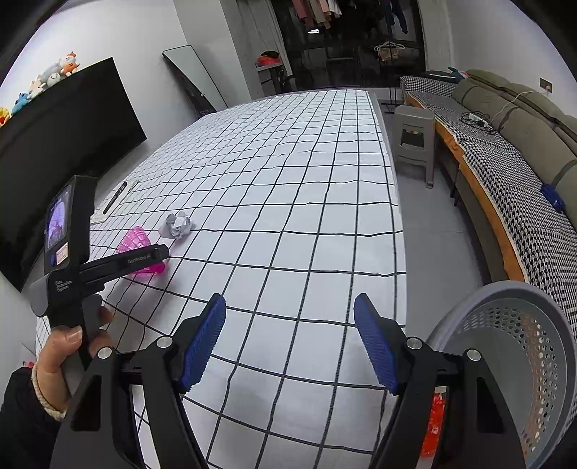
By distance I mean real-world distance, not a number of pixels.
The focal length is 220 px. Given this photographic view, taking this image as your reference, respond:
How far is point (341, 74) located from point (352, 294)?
12.328 feet

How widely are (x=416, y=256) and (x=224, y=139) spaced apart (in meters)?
1.00

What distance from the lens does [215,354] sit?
16.3cm

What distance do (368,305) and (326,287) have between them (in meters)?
0.08

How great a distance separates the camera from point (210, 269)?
227 millimetres

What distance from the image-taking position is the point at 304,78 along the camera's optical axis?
9.305 ft

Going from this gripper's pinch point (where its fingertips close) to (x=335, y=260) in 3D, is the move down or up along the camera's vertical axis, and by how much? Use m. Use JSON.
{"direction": "up", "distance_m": 0.024}

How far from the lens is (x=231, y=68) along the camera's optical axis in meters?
1.66

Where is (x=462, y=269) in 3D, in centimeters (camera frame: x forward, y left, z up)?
(87.5, -88.1, -11.8)

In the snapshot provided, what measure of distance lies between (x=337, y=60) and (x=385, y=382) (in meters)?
3.81

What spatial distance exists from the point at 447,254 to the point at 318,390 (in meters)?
1.17

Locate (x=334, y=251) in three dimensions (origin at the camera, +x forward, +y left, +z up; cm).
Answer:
(20.7, -4.2, -0.5)

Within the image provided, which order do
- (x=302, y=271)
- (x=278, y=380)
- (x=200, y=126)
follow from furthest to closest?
(x=200, y=126)
(x=302, y=271)
(x=278, y=380)

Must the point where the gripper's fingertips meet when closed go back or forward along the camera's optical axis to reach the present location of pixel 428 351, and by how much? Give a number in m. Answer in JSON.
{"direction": "back", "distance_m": 0.064}

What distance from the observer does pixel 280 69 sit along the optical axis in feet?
8.38

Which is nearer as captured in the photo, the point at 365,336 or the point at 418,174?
the point at 365,336

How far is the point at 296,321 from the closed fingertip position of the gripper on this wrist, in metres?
0.05

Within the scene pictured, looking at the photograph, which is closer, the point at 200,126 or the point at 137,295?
the point at 137,295

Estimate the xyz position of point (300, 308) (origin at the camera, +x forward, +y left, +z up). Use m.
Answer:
(0.177, -0.009, -0.051)

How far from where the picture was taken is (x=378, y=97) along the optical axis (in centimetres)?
273.8

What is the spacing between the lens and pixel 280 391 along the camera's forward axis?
134mm

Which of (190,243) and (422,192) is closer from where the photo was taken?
(190,243)

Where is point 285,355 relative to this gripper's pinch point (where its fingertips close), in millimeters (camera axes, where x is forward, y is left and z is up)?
(23, 4, -45)

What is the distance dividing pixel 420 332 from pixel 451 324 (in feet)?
2.58

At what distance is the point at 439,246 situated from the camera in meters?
1.00

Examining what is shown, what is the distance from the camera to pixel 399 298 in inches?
6.18

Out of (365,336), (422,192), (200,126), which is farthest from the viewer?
(422,192)
